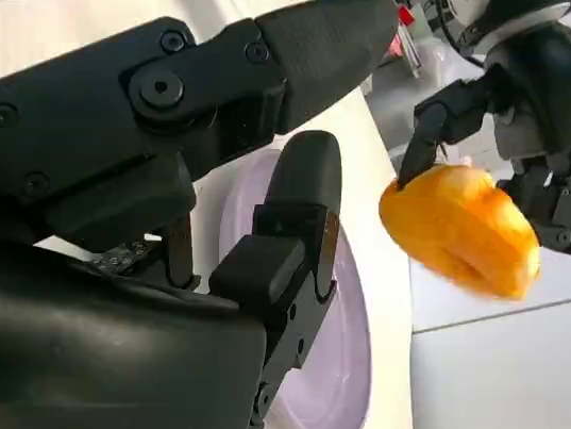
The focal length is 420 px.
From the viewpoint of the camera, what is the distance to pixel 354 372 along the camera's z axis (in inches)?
14.46

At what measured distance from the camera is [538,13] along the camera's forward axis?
0.225 meters

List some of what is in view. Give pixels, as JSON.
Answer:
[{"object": "plate", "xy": [340, 337]}, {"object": "bun", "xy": [463, 231]}]

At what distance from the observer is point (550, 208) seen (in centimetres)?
23.4

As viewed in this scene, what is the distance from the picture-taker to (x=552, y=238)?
0.237 metres

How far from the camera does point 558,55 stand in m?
0.217

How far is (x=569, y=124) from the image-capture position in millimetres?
216
